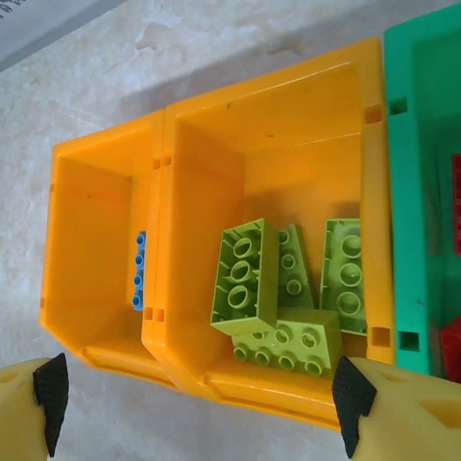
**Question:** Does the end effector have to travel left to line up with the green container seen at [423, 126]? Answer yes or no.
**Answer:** No

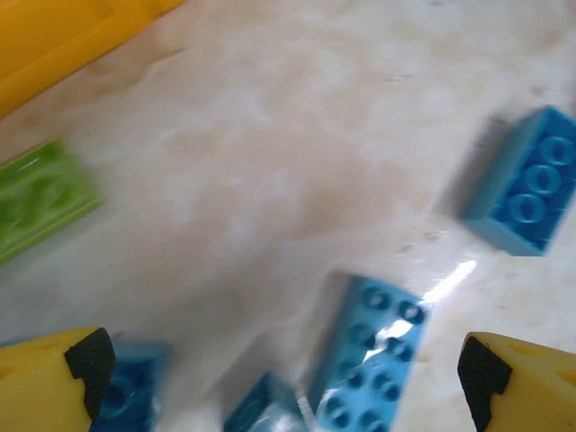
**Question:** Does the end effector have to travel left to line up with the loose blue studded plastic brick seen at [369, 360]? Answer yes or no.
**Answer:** No

